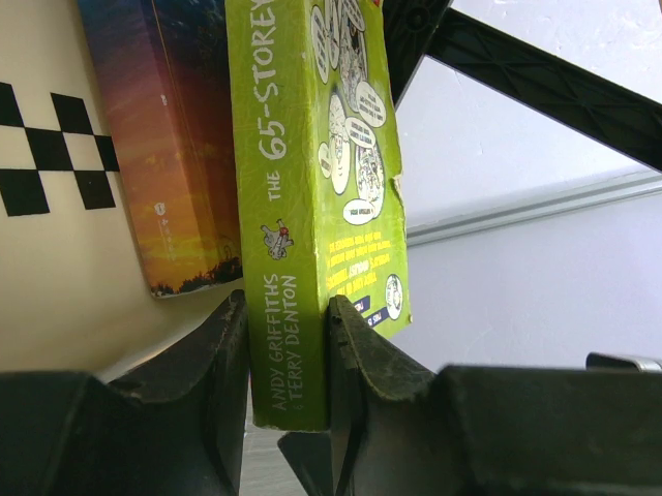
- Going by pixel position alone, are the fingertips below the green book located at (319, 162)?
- Yes.
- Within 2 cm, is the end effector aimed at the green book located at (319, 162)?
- No.
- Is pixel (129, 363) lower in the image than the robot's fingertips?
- Yes.
